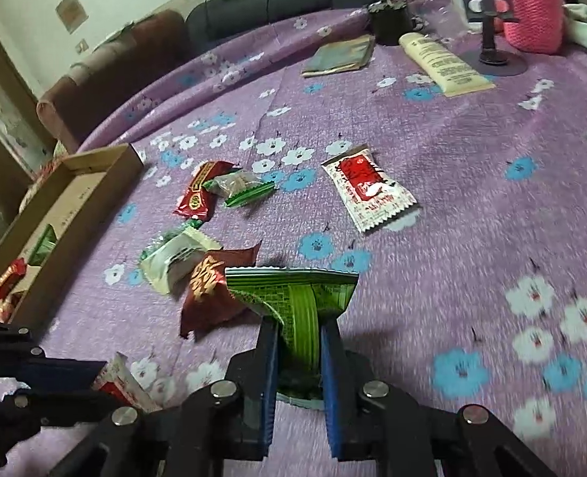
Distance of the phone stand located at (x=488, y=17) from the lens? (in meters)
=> 0.233 meters
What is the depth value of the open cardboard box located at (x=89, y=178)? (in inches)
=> 16.4 inches
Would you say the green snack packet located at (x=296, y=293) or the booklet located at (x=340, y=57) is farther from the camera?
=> the booklet
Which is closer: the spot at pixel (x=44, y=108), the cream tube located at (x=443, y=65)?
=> the cream tube located at (x=443, y=65)
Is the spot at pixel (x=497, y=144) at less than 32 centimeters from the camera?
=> yes
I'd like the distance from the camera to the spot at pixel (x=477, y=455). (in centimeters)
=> 5.1 centimeters
